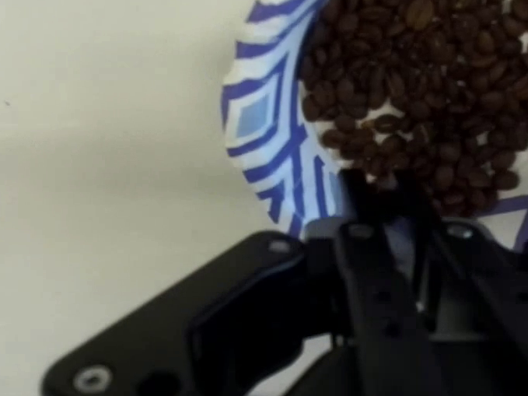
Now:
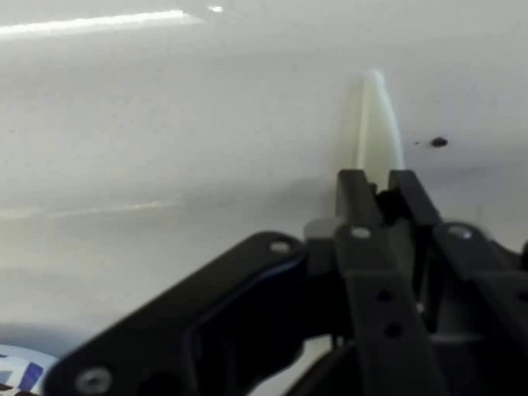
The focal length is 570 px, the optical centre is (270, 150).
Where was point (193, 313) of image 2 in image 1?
on the gripper
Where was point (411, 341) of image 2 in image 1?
on the gripper
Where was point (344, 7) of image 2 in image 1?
out of view
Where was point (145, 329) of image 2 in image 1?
on the gripper
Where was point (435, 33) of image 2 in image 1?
out of view
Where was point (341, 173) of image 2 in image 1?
on the gripper
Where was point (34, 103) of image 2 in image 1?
out of view
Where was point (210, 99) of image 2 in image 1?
out of view
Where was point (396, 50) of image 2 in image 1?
out of view
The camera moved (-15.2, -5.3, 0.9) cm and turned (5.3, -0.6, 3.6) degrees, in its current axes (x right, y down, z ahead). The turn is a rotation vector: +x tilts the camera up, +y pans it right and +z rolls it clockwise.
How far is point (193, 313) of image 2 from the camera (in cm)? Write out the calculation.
Match in image 1: it moves with the camera, so can't triangulate
Depth ≈ 9.8 cm
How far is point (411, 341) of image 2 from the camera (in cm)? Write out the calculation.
Match in image 1: it moves with the camera, so can't triangulate
Depth ≈ 8.5 cm
